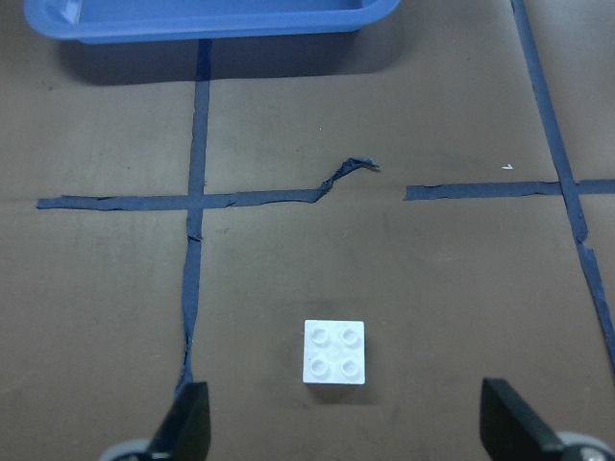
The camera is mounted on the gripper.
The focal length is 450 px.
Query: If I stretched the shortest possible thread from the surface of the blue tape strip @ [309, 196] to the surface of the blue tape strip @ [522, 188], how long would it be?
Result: about 2.5 cm
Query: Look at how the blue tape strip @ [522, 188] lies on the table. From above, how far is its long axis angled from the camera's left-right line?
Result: about 2 degrees
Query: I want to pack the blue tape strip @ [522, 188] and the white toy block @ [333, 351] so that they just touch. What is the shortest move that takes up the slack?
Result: about 8.9 cm
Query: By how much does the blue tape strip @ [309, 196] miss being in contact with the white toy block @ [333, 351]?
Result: about 7.9 cm
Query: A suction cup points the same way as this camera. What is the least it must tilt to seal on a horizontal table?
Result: about 21 degrees
